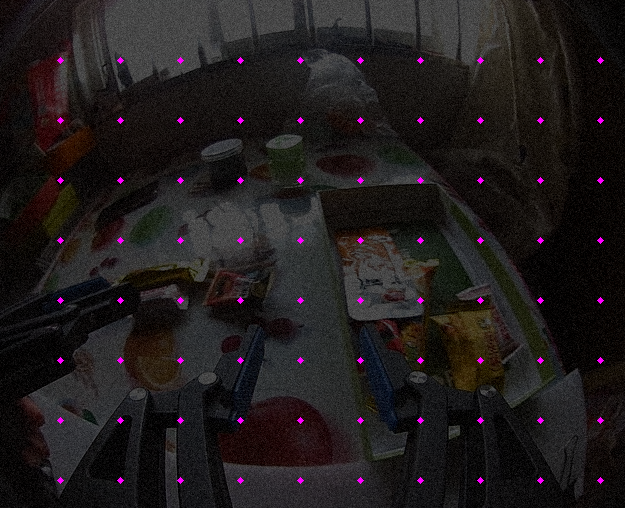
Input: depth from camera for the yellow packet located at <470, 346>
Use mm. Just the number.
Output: 122
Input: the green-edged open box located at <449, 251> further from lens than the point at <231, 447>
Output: Yep
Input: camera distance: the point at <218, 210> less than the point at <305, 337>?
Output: Nope
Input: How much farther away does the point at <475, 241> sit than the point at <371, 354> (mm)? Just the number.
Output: 106
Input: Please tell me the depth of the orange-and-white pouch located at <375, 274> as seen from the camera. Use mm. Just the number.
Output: 189
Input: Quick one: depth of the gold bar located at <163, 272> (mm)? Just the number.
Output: 216
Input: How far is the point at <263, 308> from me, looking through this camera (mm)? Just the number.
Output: 204
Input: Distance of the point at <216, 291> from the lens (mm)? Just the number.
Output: 209
